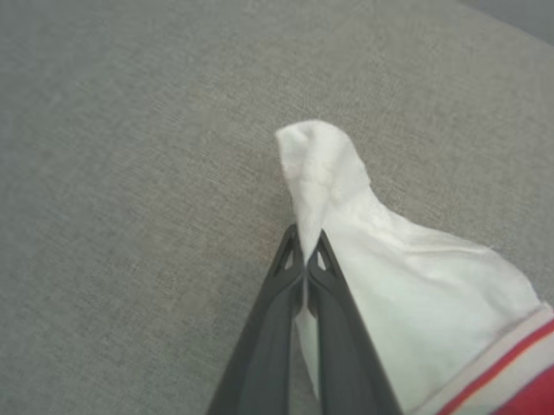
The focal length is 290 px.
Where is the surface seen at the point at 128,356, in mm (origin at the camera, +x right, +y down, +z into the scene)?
(-70, 70, 135)

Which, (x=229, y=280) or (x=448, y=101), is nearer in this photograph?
(x=229, y=280)

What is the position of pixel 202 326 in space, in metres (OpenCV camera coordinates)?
(-0.035, 0.057, 0.136)

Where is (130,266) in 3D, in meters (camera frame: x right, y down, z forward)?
(-0.072, 0.029, 0.143)

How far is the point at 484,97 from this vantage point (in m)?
0.168

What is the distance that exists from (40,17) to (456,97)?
0.269 meters

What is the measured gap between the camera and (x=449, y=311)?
13.1 centimetres

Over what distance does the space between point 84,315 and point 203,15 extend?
0.185 m

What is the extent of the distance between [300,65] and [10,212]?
0.588 feet

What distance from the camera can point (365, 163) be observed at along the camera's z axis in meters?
0.154

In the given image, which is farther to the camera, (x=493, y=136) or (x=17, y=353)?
(x=493, y=136)

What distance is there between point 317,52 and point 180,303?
164 mm

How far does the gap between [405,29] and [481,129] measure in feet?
0.278

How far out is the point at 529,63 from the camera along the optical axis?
0.588 feet

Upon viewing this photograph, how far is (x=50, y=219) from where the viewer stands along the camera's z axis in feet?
0.491

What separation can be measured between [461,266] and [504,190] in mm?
57

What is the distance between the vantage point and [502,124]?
0.163m

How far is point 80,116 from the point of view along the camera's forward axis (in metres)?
0.162

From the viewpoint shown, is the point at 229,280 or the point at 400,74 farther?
the point at 400,74

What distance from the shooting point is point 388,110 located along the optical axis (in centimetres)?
16.3

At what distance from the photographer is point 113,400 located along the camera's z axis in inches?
5.21
